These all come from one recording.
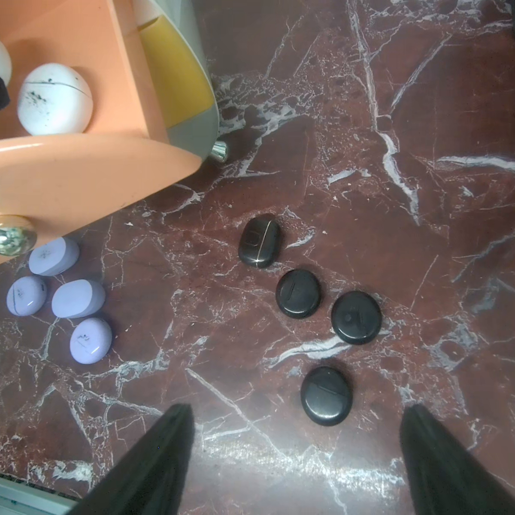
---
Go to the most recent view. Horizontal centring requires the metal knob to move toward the right.
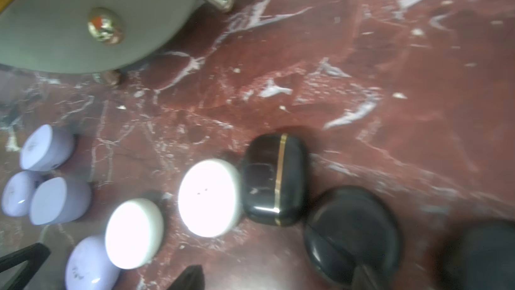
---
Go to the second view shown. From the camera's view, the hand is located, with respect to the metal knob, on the right.
